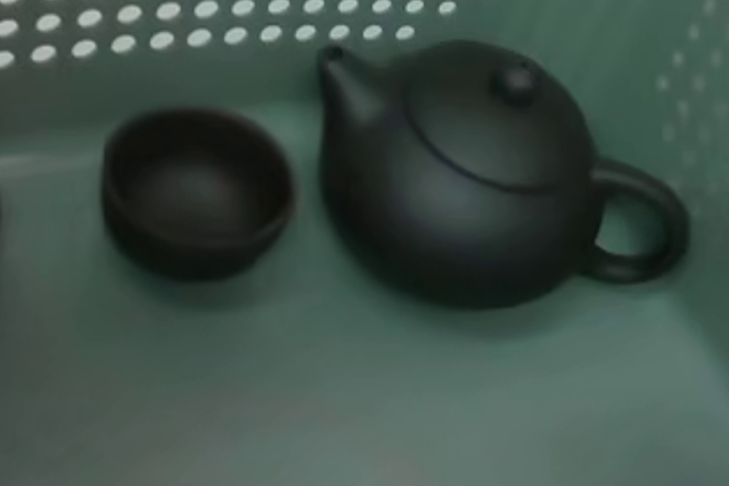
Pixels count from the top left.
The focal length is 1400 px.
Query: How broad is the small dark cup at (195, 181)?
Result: I'd estimate 4.7 centimetres.
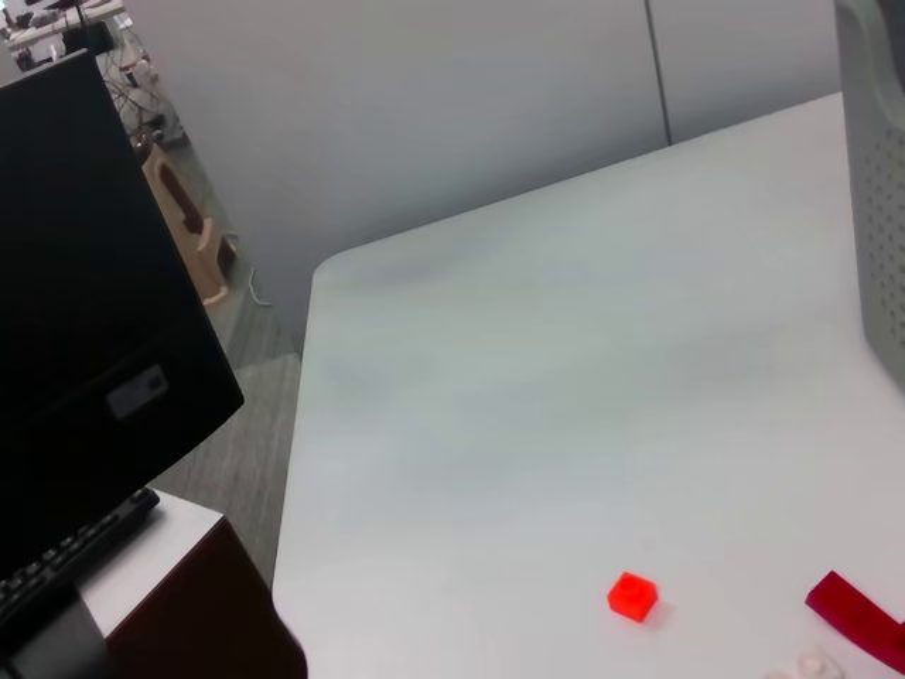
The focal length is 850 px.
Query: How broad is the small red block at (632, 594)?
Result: I'd estimate 1.8 centimetres.
